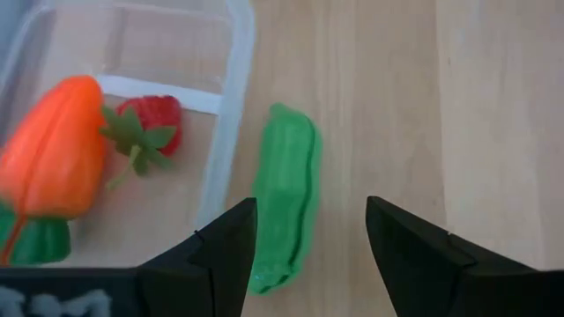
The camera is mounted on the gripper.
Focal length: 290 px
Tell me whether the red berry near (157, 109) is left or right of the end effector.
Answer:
left
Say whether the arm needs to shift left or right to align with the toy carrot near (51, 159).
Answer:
left
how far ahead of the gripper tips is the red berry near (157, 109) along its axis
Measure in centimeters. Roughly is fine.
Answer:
4 cm
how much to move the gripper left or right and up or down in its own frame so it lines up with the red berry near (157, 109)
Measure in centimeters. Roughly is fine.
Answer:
7 cm left, 3 cm up
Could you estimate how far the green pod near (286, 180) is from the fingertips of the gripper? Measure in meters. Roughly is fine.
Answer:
0.02 m
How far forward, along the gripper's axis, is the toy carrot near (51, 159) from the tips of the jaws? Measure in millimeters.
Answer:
15 mm
